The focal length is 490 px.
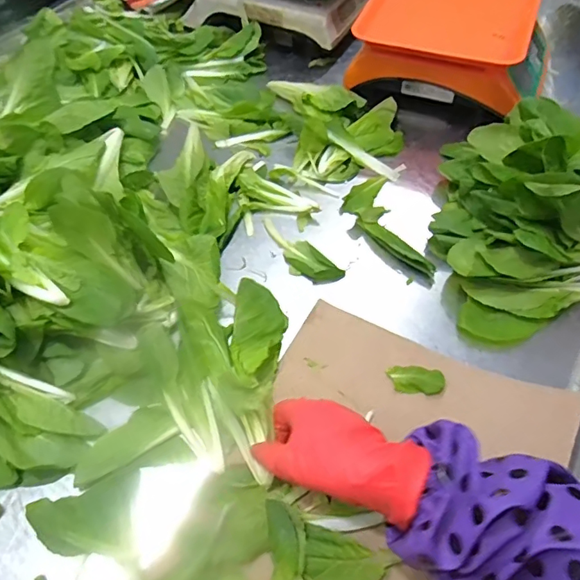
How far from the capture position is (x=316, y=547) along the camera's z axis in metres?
0.42

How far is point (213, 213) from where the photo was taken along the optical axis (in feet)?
2.03

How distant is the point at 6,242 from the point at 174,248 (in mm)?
176

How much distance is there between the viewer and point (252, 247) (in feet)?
2.05

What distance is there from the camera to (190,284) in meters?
0.57

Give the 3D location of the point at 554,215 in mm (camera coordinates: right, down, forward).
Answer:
(276, -78, 514)

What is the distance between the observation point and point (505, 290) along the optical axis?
551 millimetres

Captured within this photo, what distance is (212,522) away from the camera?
0.44 meters

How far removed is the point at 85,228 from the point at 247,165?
0.26 meters

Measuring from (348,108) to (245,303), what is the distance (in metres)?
0.37

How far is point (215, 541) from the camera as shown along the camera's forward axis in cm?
43.5

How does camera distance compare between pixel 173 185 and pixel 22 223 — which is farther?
pixel 173 185

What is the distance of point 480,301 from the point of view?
21.68 inches

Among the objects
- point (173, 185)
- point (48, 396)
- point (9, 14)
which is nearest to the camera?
point (48, 396)

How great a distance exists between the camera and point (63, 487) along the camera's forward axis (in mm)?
470

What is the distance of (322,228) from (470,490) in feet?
1.28

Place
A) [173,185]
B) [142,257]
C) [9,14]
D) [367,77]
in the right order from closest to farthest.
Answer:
1. [142,257]
2. [173,185]
3. [367,77]
4. [9,14]

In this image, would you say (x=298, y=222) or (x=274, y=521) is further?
(x=298, y=222)

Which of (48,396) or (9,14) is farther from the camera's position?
(9,14)

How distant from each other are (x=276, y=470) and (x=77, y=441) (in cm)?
22.4

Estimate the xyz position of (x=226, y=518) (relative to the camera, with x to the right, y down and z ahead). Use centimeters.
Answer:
(-5.7, 20.5, 44.3)

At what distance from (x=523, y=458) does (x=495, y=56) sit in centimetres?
51.8

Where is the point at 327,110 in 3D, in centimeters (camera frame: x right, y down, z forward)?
(5.7, -27.4, 74.8)
